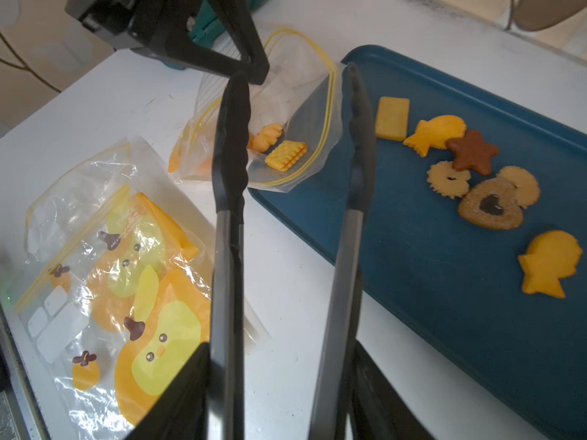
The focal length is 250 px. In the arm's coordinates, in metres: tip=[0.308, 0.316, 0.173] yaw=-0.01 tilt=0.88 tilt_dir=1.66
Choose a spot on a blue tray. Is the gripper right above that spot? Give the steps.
Blue tray: pixel (537, 345)
Going straight down, the gripper lands at: (293, 341)
Error right in the picture ≈ 0.210 m
Error up in the picture ≈ 0.000 m
Picture right, in the arm's axes = (cos(yaw), sin(yaw)) = (cos(-0.01), sin(-0.01)) = (1.000, -0.010)
Picture up, in the arm's axes = (-sin(yaw), cos(yaw)) = (0.010, 1.000)
Move = error right × picture right + error up × picture up = 0.210 × (1.000, -0.010) + 0.000 × (0.010, 1.000) = (0.210, -0.002) m
Target = tip + move = (0.308, 0.316) + (0.210, -0.002) = (0.518, 0.314) m
Distance to move = √(0.210² + (-0.002)²) = 0.210 m
Lined up (within 0.02 m)? 0.210 ≥ 0.02, so no
